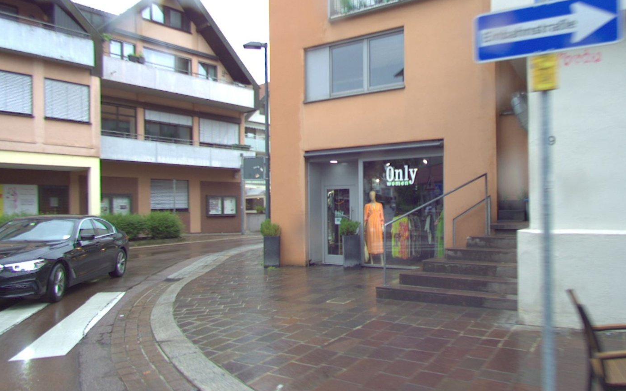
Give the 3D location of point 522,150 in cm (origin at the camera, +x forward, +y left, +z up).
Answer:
(907, -439, 92)

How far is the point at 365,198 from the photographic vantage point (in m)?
10.9

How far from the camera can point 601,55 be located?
2.36m

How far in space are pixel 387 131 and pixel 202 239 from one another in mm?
15231

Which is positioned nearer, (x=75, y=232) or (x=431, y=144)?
(x=431, y=144)

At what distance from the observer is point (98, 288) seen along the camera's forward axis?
9.66m

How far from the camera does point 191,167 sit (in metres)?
24.5

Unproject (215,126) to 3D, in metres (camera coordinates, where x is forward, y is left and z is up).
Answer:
(27.03, 5.65, 3.95)

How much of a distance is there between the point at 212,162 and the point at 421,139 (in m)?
17.0

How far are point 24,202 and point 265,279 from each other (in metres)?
14.4

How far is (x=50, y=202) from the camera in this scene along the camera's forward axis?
21955mm

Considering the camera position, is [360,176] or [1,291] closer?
[1,291]

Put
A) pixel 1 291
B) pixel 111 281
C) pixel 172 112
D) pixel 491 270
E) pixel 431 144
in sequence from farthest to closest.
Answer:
pixel 172 112
pixel 111 281
pixel 431 144
pixel 1 291
pixel 491 270

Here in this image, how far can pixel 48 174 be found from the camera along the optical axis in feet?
69.1

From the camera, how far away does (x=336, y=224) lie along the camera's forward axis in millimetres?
12063

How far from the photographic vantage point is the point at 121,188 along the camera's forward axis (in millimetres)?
23194

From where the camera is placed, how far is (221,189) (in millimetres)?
27083

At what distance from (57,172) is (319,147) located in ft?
49.9

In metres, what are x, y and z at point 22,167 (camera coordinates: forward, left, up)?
(18.92, 11.48, 1.06)

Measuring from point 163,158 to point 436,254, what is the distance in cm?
1584

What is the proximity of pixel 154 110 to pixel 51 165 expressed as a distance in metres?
6.86

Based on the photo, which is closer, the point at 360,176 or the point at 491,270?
the point at 491,270

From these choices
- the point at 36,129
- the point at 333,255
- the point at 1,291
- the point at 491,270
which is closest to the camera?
the point at 491,270
